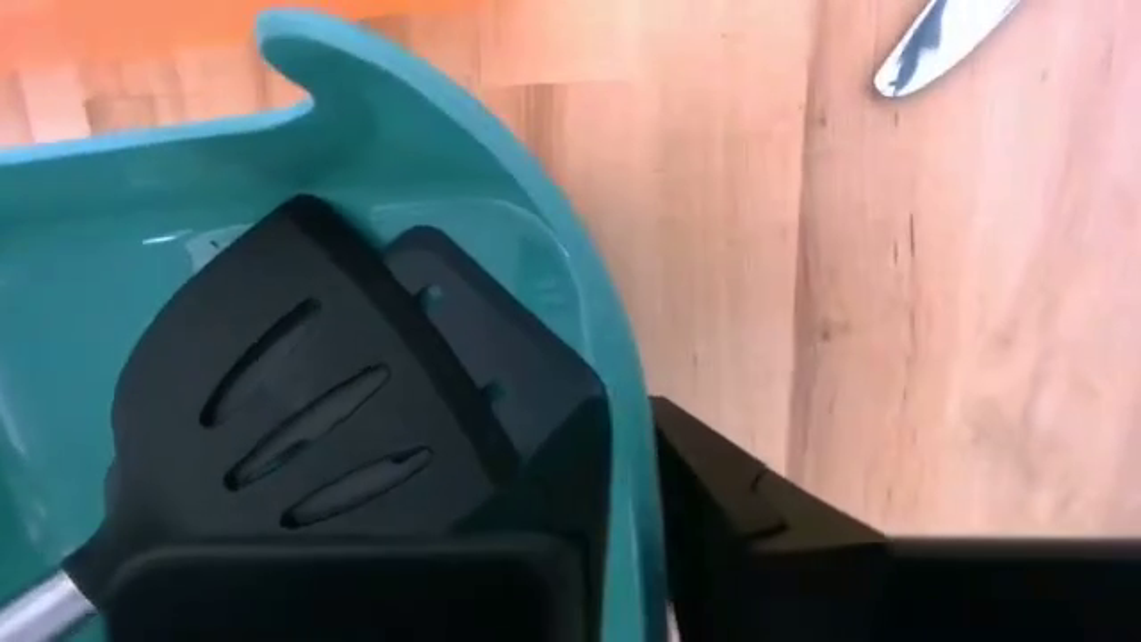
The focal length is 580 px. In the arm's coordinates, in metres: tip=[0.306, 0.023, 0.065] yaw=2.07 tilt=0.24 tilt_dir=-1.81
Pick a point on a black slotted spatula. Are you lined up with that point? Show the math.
Black slotted spatula: at (287, 411)
Spot straight below the gripper: (650, 342)
Error right in the image ≈ -0.091 m
Error up in the image ≈ -0.011 m
Image right, in the arm's axes = (cos(yaw), sin(yaw)) = (cos(2.07), sin(2.07)) = (-0.479, 0.878)
Image up, in the arm's axes = (-sin(yaw), cos(yaw)) = (-0.878, -0.479)
Move = error right × image right + error up × image up = -0.091 × (-0.479, 0.878) + (-0.011) × (-0.878, -0.479) = (0.053, -0.075) m
New position = tip + move = (0.306, 0.023) + (0.053, -0.075) = (0.359, -0.052) m
Length of the move = √(0.053² + (-0.075)²) = 0.092 m
Lined up (within 0.02 m)? 0.092 ≥ 0.02, so no
